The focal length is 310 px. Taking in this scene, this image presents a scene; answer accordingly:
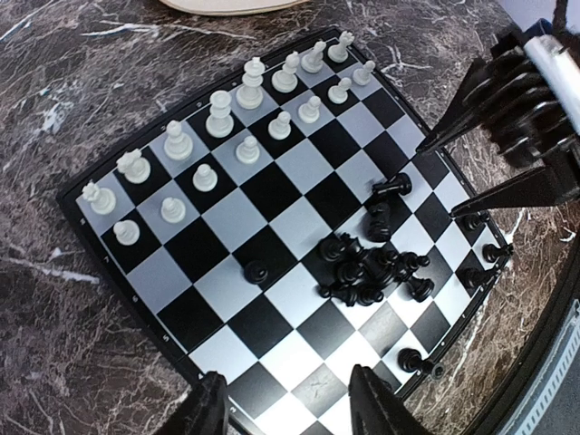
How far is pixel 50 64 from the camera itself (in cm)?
20.8

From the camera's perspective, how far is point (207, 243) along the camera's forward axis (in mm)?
195

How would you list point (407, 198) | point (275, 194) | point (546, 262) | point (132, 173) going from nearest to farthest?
point (132, 173), point (275, 194), point (407, 198), point (546, 262)

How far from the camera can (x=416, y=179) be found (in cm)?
23.7

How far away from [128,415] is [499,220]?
38.1 centimetres

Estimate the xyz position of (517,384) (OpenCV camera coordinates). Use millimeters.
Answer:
(262, 185, 244)

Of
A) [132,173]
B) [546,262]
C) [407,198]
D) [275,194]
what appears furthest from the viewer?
[546,262]

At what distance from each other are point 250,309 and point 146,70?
20.9 cm

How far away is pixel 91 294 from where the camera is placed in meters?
0.187

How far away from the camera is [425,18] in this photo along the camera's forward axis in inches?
12.37

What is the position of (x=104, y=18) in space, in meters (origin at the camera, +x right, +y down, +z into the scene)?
(-0.174, -0.196, 0.227)

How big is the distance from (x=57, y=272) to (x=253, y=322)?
0.148 meters

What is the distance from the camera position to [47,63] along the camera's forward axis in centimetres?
20.7

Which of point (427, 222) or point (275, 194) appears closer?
point (275, 194)

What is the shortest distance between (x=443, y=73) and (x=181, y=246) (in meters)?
0.326

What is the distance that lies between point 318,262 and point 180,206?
98 mm

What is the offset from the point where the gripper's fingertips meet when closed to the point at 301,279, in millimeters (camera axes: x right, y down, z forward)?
(10, -14, 110)

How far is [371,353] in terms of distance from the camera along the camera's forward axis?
0.663ft

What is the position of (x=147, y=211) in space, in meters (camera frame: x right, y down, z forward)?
(-0.088, -0.005, 0.191)

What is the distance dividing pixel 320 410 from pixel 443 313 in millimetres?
122

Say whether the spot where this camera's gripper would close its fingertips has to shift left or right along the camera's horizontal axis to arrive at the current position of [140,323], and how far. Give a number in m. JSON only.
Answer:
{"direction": "left", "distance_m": 0.093}

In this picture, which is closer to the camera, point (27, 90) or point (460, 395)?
point (27, 90)

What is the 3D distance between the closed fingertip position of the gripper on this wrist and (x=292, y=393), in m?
0.114

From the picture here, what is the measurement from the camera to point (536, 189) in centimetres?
13.0

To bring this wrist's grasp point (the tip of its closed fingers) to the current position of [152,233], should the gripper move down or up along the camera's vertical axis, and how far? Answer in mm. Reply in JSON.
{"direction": "up", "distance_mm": 45}

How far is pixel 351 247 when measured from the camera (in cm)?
20.2
